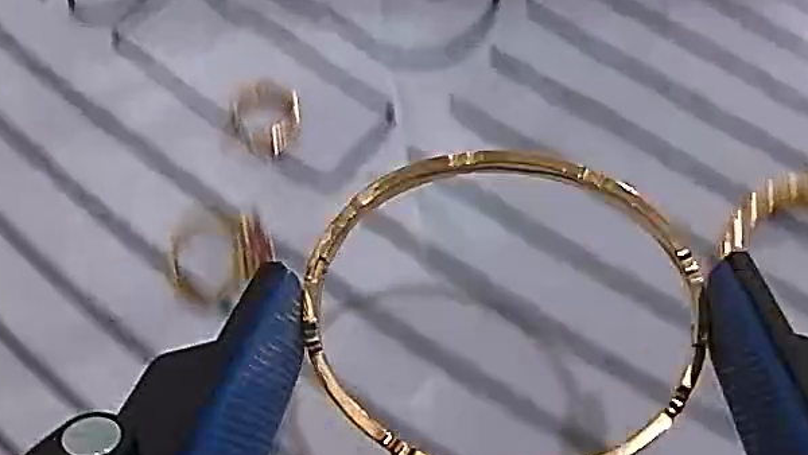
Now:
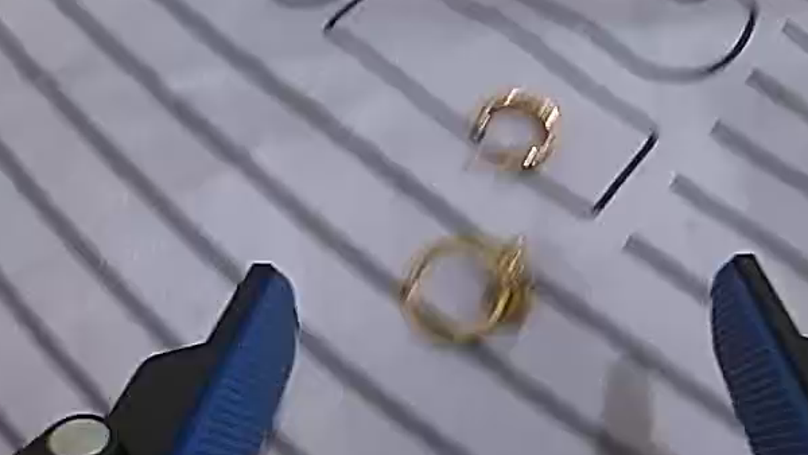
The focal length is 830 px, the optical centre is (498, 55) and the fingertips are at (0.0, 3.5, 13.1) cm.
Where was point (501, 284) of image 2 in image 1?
[244, 251]
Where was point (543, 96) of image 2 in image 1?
[287, 84]
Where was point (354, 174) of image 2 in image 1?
[129, 164]
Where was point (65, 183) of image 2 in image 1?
out of view
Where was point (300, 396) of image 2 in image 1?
[90, 356]
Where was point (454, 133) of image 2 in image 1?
[212, 123]
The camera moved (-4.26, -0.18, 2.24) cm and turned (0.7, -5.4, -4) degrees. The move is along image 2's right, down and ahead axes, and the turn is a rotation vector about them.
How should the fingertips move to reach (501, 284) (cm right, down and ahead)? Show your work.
In image 1: (244, 251)
Lens distortion: too large to triangulate
Depth ≈ 15.6 cm
Right of the camera = (x - centre x) * depth / focal length = (501 - 498) * 15.6 / 830 = 0.1 cm
Down from the camera = (y - centre y) * depth / focal length = (284 - 55) * 15.6 / 830 = 4.3 cm
From the fingertips = (right, down, depth) - fingertips = (0.1, 4.3, 15.6) - (0.0, 3.5, 13.1) = (0.1, 0.8, 2.5) cm
Would the fingertips close on that exact spot? no
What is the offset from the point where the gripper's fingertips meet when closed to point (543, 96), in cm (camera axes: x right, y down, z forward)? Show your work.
In image 1: (287, 84)
Lens distortion: small
With the camera's turn undone = (287, 84) rotated by (-0.7, 5.4, 4) degrees = (367, 82)
Disparity in x = 367 - 543 = -176 px
Pixels from centre = 367 - 498 = -131 px
Depth = (focal length * move right - pixels from centre * move ahead) / disparity = (830 * (-4.26) - (-131) * 2.24) / (-176) = (-3535.8 - (-293.44)) / (-176) = -3242.36 / (-176) = 18.4 cm
Right of the camera = (x - centre x) * depth / focal length = (543 - 498) * 18.4 / 830 = 1.0 cm
Down from the camera = (y - centre y) * depth / focal length = (96 - 55) * 18.4 / 830 = 0.9 cm
From the fingertips = (right, down, depth) - fingertips = (1.0, 0.9, 18.4) - (0.0, 3.5, 13.1) = (1.0, -2.6, 5.3) cm
Would the fingertips close on that exact spot? no
